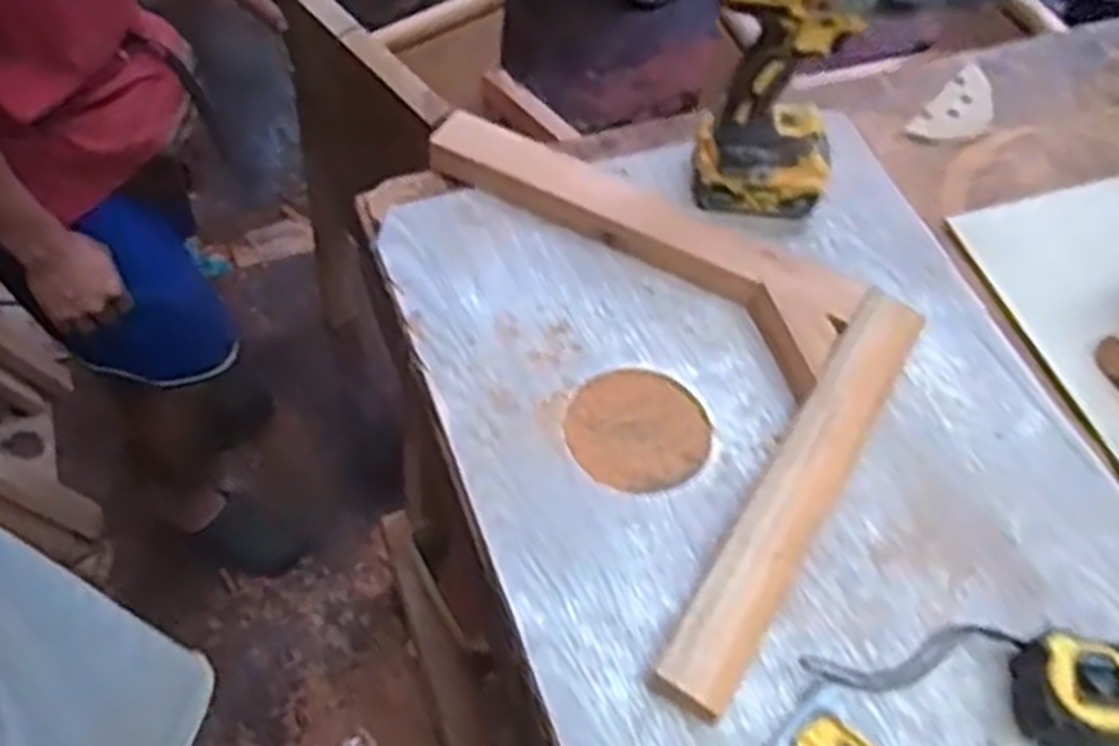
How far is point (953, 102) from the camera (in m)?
1.01
